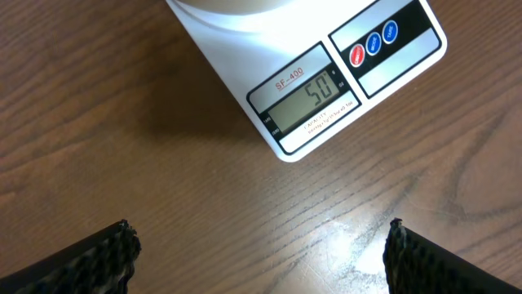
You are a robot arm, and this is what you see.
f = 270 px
Query: Which direction and how far sideways to align the fingertips with the red button, in inches? Roughly is fine. Use a full sentence.
Result: Relative to the jaws, the side-to-side position of the red button is 3 in to the right.
Query: Fingertips to the scale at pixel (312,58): how far, in inches? Roughly is fine. Use a full sentence.
Result: The distance from the fingertips to the scale is 6 in.
Query: Operator here: in the gripper camera, should I jog up or down to aim at the red button? Use a full sentence.
Result: Aiming the end effector at the red button requires, in the camera image, a move up.
Query: Determine if the end effector, advanced 10 in along its pointing direction, would still be short of the red button. True or false?
Result: false
